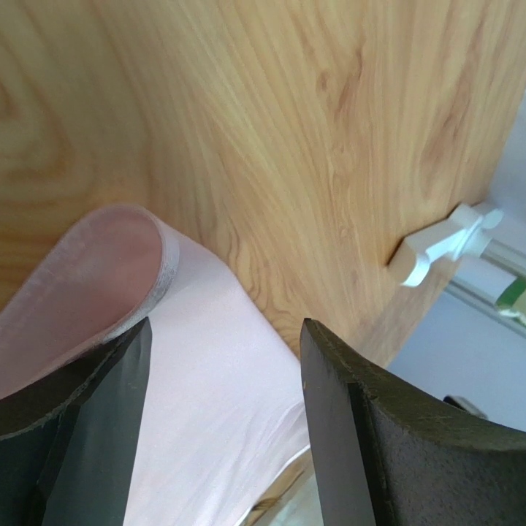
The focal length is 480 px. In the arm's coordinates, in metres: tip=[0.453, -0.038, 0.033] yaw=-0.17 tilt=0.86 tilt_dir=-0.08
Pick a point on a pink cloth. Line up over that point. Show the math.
Pink cloth: at (124, 271)
Where the gripper would land: (178, 294)
Gap right in the image ≈ -0.020 m
Gap up in the image ≈ 0.030 m
Image right, in the arm's axes = (cos(yaw), sin(yaw)) = (cos(-0.17), sin(-0.17)) = (0.986, -0.169)
Image up, in the arm's axes = (-sin(yaw), cos(yaw)) = (0.169, 0.986)
Move = gap right × image right + gap up × image up = -0.020 × (0.986, -0.169) + 0.030 × (0.169, 0.986) = (-0.015, 0.033) m
Target = tip + move = (0.453, -0.038) + (-0.015, 0.033) = (0.438, -0.005) m
Distance to move = √((-0.015)² + 0.033²) = 0.036 m
Lined up to begin with (within 0.02 m)? 0.036 ≥ 0.02, so no
